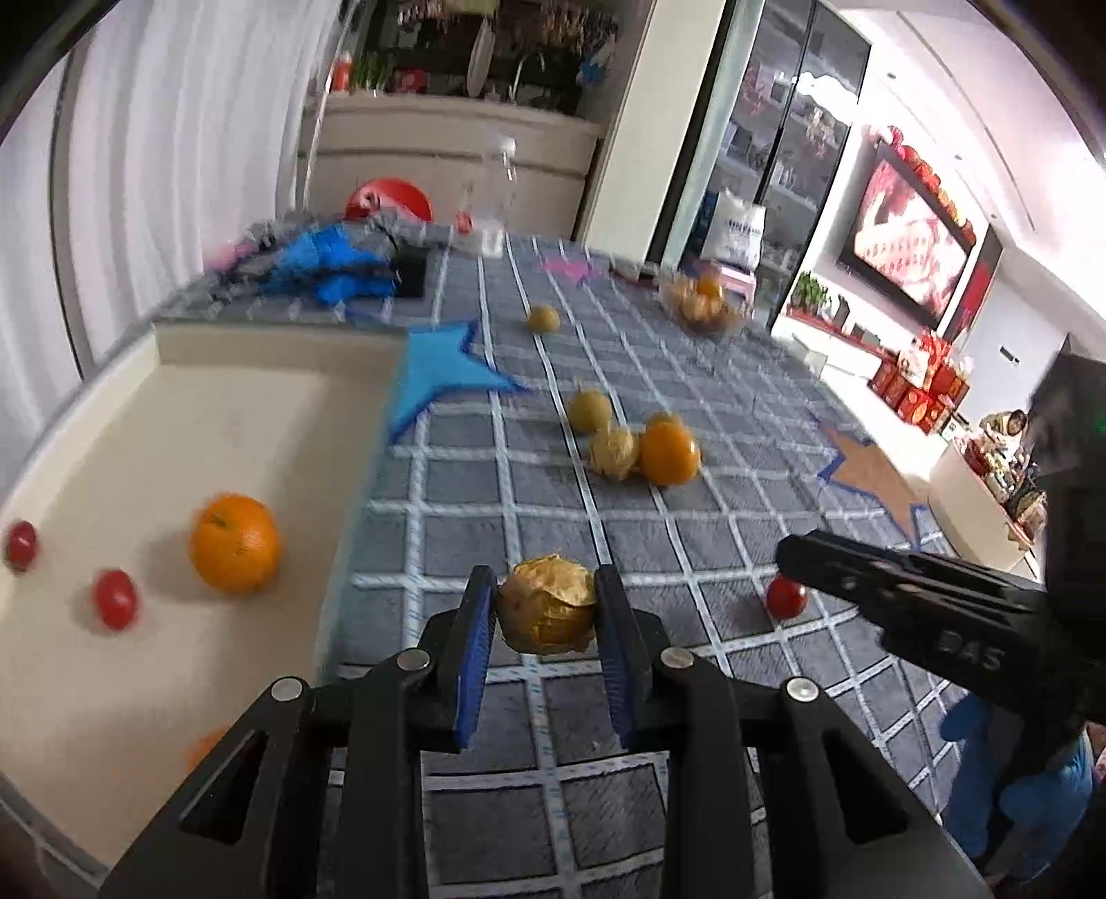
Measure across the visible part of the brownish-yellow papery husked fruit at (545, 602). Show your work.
True span: about 2.6 cm
Endpoints: (541, 557), (551, 654)
Span in the image = sqrt((551 - 541)^2 + (654 - 557)^2) = 98 px
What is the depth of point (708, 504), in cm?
23.6
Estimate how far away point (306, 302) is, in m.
0.31
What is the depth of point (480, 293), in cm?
39.5
